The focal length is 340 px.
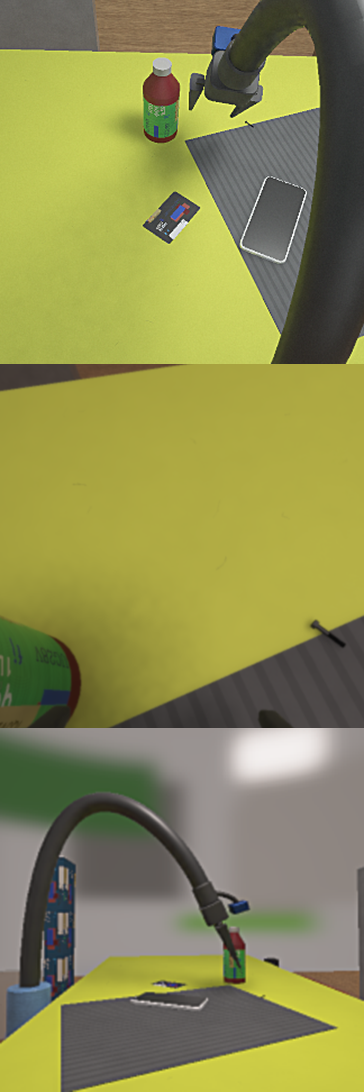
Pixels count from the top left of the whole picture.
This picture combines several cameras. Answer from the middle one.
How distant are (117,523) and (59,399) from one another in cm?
11.8

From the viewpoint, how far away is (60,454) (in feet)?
0.824

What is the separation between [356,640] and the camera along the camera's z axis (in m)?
0.180

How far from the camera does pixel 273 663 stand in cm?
17.8

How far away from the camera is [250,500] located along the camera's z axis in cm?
22.3

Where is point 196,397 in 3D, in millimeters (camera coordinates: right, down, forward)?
(10, -104, 262)

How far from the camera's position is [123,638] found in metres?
0.192

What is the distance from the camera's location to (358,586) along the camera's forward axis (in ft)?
0.636

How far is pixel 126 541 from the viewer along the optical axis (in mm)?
218

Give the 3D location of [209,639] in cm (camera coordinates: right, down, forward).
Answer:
(1.5, 5.3, 18.8)

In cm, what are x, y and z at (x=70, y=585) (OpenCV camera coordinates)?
(-6.9, 2.5, 20.8)

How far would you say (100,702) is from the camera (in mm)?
178

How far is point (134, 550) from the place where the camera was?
214 millimetres
